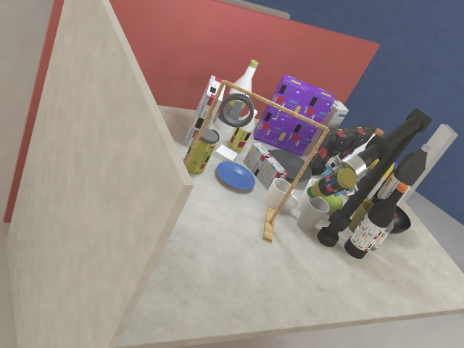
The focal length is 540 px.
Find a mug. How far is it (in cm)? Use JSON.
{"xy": [278, 194], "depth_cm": 180.9}
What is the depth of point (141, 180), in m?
1.061
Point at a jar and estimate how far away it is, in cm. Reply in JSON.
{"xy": [201, 151], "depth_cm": 175.1}
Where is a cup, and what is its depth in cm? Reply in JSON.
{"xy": [312, 213], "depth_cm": 175.9}
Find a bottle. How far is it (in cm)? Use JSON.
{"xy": [241, 135], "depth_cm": 196.2}
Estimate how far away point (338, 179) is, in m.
1.291
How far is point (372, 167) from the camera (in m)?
2.018
